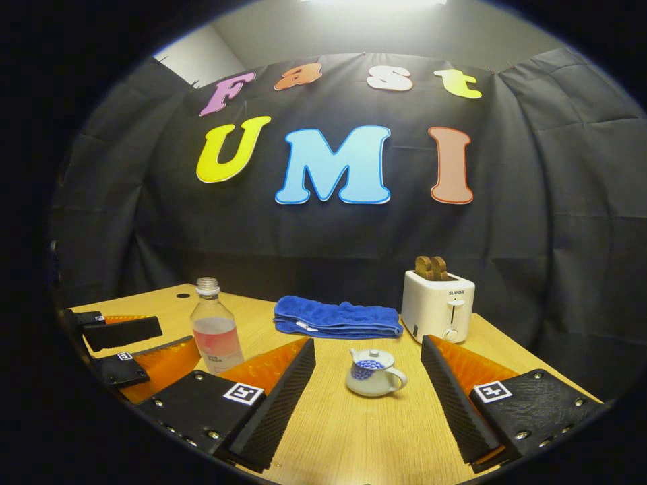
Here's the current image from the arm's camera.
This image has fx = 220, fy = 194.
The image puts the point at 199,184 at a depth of 27.9 inches.
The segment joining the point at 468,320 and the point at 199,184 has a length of 38.4 inches.
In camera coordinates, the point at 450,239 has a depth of 22.7 inches.
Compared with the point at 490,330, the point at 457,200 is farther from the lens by 7.2 inches.
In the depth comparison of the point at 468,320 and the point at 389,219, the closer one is the point at 468,320.
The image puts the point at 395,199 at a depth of 23.5 inches.
